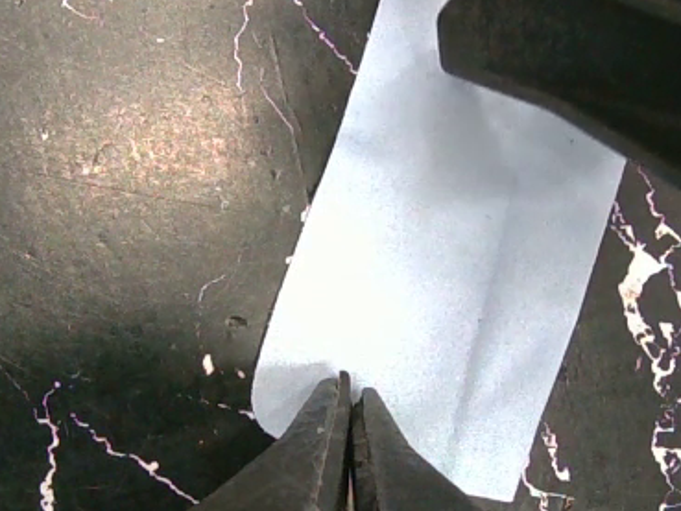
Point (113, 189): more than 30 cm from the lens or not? No.
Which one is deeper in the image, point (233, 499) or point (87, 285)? Point (87, 285).
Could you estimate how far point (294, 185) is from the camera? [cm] 14.9 cm.
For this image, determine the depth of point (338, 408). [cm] 12.8 cm.
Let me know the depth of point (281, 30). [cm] 15.0 cm.
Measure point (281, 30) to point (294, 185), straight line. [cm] 3.1 cm.
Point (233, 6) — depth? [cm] 14.7 cm.
